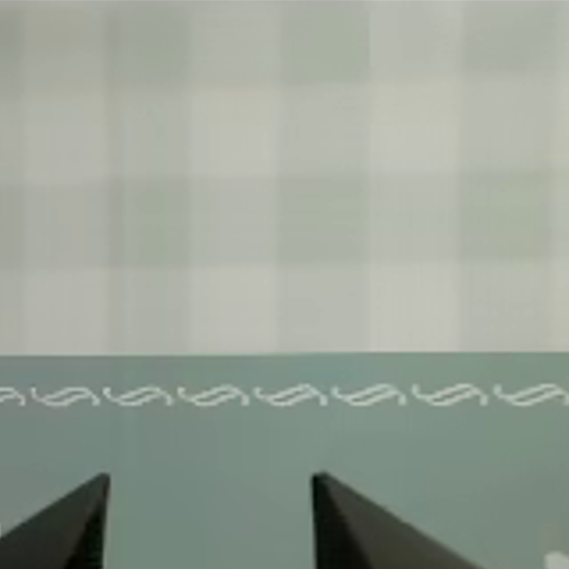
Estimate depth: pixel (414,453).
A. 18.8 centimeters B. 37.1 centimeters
B
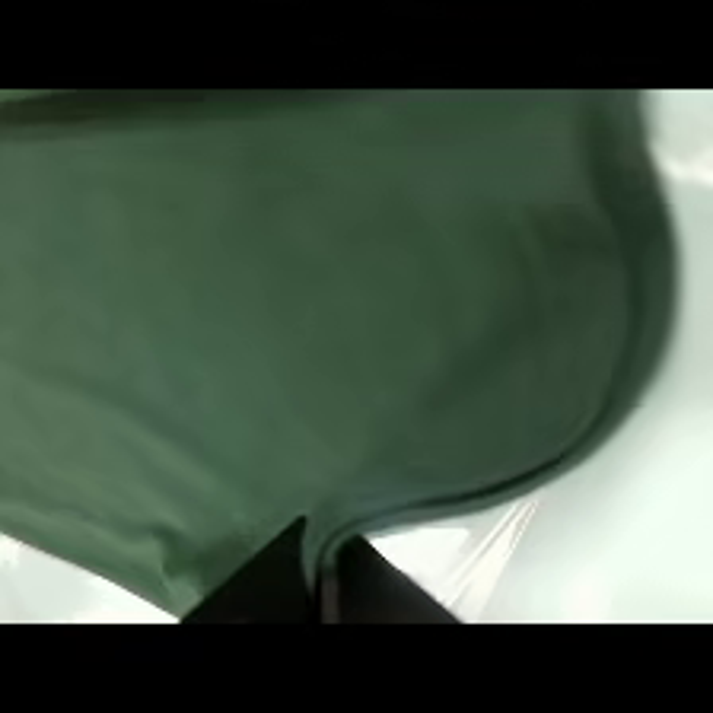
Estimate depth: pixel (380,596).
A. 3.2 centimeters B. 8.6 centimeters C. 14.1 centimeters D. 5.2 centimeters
C
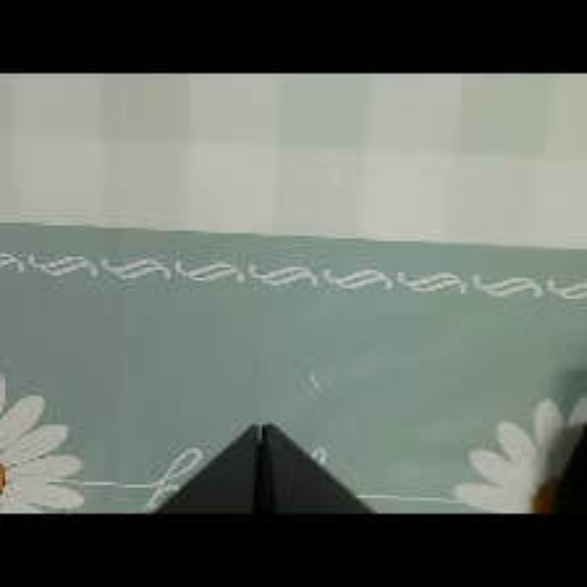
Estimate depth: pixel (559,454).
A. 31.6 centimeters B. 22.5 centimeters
A
